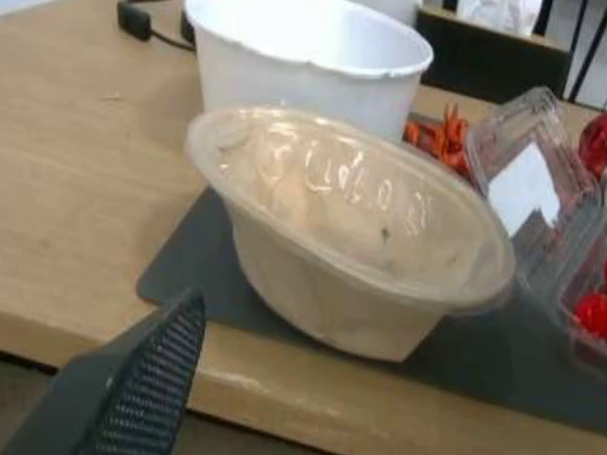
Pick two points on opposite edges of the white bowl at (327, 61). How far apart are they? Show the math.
Actual span ~ 17.5 cm
Edge pixels: (196, 39), (420, 77)
Apparent span = sqrt((420 - 196)**2 + (77 - 39)**2) = 227 px
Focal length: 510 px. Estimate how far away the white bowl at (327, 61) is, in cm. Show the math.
Distance = focal length * actual span / apparent span = 510 * 17.5 / 227 = 39.3 cm
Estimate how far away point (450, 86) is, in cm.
72.0
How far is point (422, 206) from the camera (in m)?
0.327
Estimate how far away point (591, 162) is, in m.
0.538
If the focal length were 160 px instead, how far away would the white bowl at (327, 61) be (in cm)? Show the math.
Distance = focal length * actual span / apparent span = 160 * 17.5 / 227 = 12.3 cm
